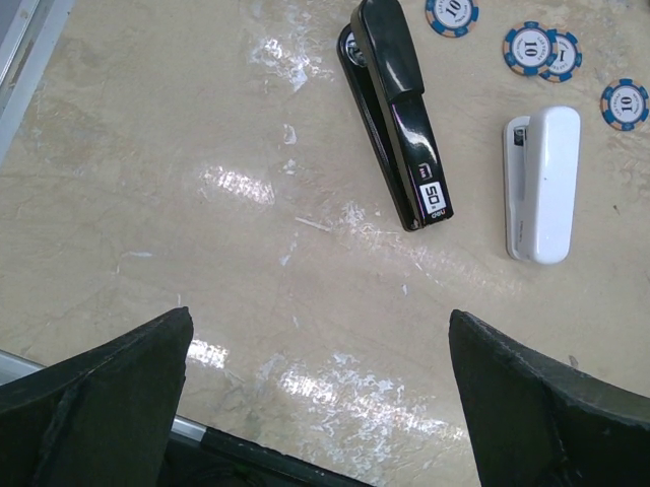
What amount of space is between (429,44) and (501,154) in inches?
3.84

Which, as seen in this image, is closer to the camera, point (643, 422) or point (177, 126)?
point (643, 422)

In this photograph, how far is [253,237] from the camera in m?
0.310

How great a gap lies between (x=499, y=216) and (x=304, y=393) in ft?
0.638

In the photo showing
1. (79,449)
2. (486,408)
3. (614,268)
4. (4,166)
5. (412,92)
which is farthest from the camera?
(614,268)

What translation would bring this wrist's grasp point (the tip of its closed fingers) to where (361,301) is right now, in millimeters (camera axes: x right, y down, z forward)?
(28, 17, 168)

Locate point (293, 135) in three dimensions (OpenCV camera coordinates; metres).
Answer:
(-0.022, -0.077, 0.311)

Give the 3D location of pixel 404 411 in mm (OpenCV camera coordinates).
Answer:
(59, 124, 319)

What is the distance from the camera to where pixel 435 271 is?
0.319 metres

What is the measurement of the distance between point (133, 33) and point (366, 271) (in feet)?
0.753

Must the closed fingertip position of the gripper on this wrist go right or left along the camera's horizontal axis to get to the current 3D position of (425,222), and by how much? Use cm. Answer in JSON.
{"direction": "right", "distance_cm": 6.7}

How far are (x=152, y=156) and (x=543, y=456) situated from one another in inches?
11.55

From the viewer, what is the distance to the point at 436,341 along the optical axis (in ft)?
1.050

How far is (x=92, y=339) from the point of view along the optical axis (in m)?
0.303

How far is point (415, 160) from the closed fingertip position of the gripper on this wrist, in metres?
0.159

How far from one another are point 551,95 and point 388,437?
28.6cm

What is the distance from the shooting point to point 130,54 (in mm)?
303

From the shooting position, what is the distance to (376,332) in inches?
12.48

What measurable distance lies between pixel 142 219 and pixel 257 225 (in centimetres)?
7.8

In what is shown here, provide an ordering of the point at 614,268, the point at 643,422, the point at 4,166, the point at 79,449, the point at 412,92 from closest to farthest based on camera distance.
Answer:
1. the point at 643,422
2. the point at 79,449
3. the point at 412,92
4. the point at 4,166
5. the point at 614,268

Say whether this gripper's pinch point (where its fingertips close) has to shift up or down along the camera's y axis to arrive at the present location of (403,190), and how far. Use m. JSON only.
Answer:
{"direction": "up", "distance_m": 0.063}

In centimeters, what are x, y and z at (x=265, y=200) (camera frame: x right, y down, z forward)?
(-4.2, -3.0, 31.0)

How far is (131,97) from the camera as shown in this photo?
0.303 meters

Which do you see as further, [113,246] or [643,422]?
[113,246]

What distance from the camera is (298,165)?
311mm

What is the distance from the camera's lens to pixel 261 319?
12.24 inches

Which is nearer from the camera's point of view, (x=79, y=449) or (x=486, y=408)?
(x=79, y=449)
